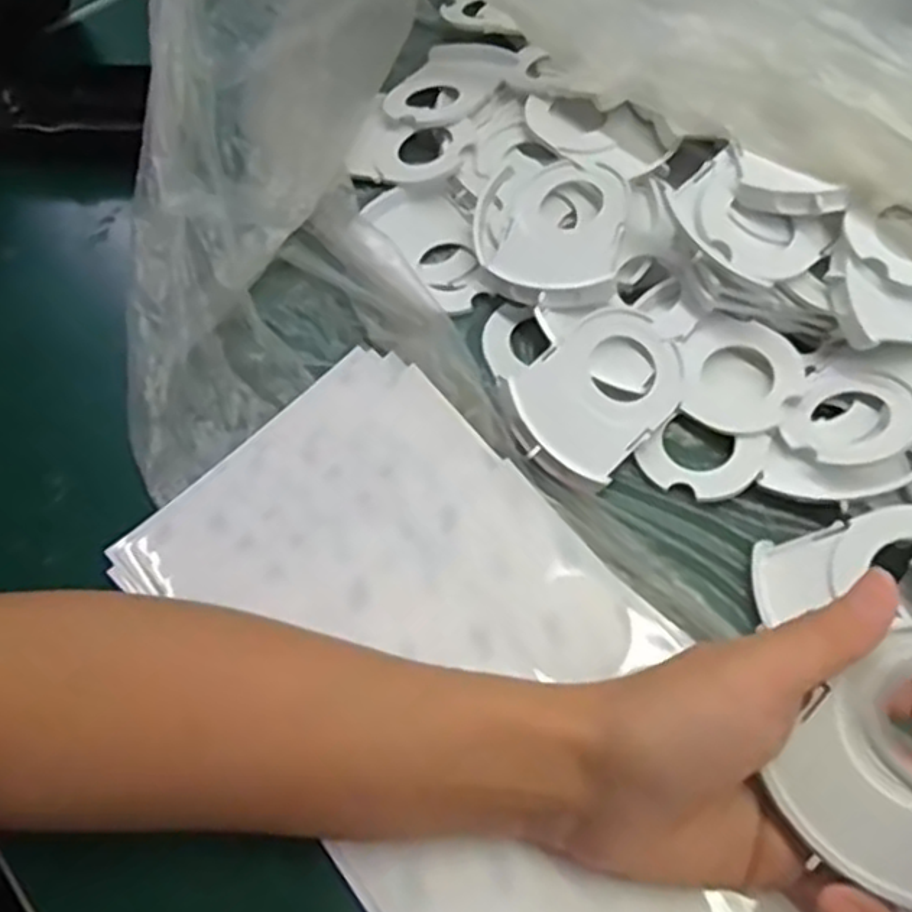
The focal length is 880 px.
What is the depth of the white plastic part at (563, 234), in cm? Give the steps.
Edge pixels: (482, 263), (621, 263)
Physical size: about 6.5 cm
Size in pixels = 621 - 482 = 139 px
Depth = focal length * physical size / size in pixels = 880 * 6.5 / 139 = 41.2 cm
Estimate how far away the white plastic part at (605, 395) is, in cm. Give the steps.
Edge pixels: (538, 447), (656, 329)
Physical size: about 7.0 cm
Size in pixels = sqrt((656 - 538)^2 + (447 - 329)^2) = 167 px
Depth = focal length * physical size / size in pixels = 880 * 7.0 / 167 = 36.9 cm
